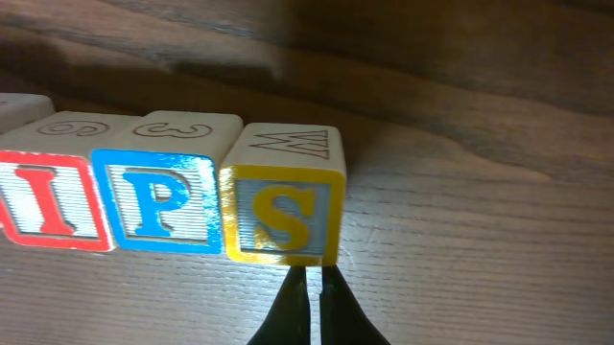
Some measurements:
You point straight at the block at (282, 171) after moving 0.5 cm to the left and 4.1 cm up.
